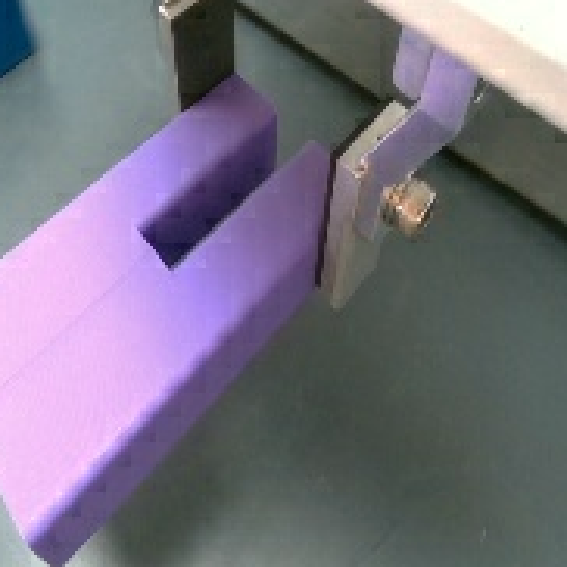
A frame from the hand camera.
<question>From this vantage point, how far off is point [300, 390]? I need it in centimetres.</question>
<answer>About 19.9 cm from the camera.</answer>
<question>what depth is point [313, 428] at
I need it in centimetres.</question>
<answer>Depth: 19.3 cm.</answer>
<question>Is point [95, 381] nearer the camera than point [387, 23], or is it the reverse?</question>
<answer>I'd say point [95, 381].</answer>
<question>From the camera, how far is point [285, 341]? I need it in centimetres.</question>
<answer>Its depth is about 20.9 cm.</answer>
<question>How far off is point [63, 1] from whoever took this picture? I need it in centimetres.</question>
<answer>It's about 29.6 cm away.</answer>
<question>How far is point [313, 428] from point [104, 113]? I need it in centimetres.</question>
<answer>roughly 16.9 cm</answer>
<question>How far does point [104, 113] lie from the point of view of this shot? I need it in centimetres.</question>
<answer>About 25.7 cm from the camera.</answer>
<question>How far apart are point [387, 23] and point [300, 390] in real space, point to point? I need it in centimetres.</question>
<answer>Straight line: 15.5 cm.</answer>
